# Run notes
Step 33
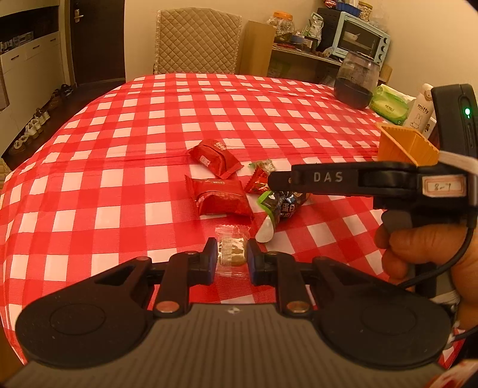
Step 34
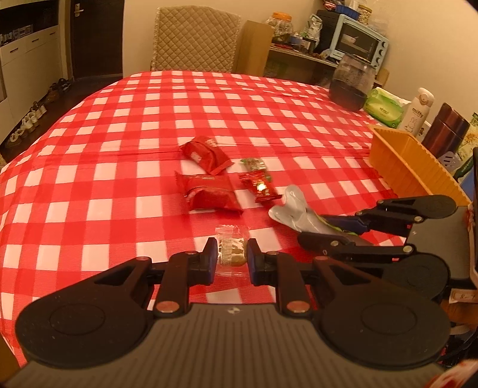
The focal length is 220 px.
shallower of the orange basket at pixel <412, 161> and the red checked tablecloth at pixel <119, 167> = The red checked tablecloth.
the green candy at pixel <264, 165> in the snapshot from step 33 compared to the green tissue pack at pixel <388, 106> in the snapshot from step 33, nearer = The green candy.
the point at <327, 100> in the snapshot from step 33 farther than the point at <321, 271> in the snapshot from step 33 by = 45.3 centimetres.
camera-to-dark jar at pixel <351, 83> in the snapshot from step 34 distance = 51.6 centimetres.
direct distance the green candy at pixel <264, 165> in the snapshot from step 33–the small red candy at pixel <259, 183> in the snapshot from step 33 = 3.3 centimetres.
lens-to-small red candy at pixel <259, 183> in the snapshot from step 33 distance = 25.2 centimetres.
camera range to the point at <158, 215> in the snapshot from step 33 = 21.4 centimetres.
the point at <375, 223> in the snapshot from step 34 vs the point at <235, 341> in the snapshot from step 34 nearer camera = The point at <235, 341> in the snapshot from step 34.
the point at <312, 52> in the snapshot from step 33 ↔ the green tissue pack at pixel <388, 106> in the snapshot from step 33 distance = 66.1 centimetres.
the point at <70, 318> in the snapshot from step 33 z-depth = 4.4 centimetres.
